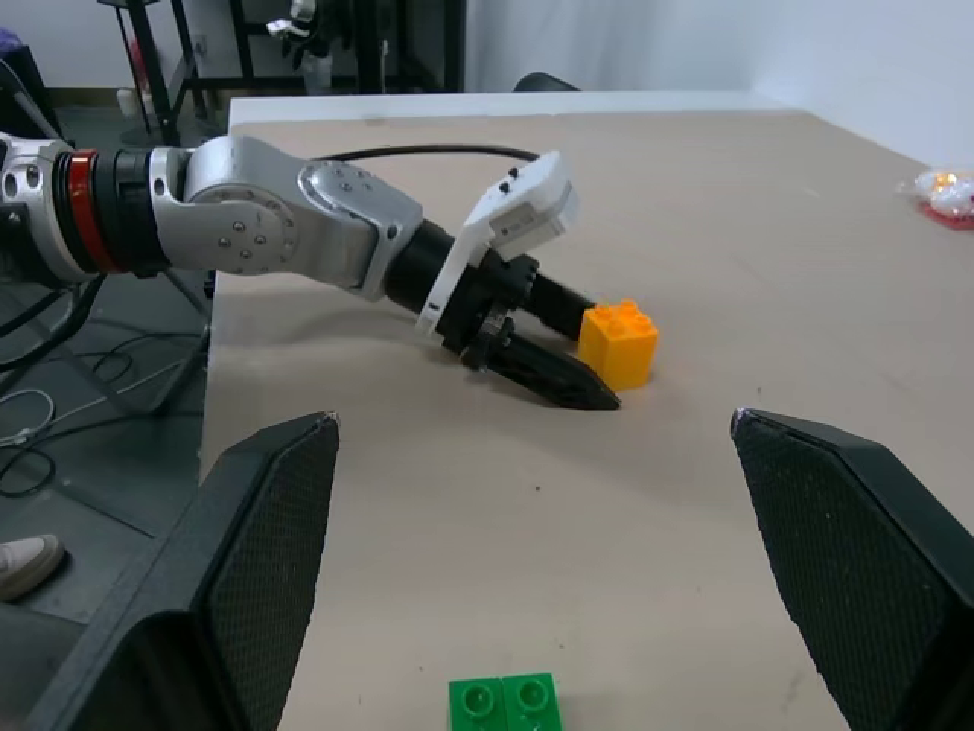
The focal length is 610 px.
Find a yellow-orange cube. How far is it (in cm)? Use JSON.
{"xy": [618, 341], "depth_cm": 31.8}
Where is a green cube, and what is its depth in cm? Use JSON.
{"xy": [512, 704], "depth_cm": 17.3}
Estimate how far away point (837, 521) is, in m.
0.07
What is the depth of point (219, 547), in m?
0.06
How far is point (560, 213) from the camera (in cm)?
27.9
